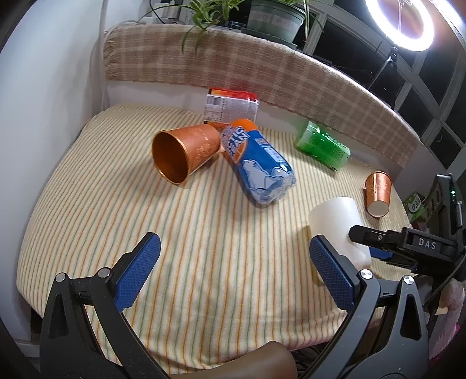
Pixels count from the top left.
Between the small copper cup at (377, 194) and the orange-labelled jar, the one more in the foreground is the orange-labelled jar.
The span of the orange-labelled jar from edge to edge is 5.7 cm.
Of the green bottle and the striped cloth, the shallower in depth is the striped cloth.
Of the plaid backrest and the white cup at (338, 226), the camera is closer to the white cup.
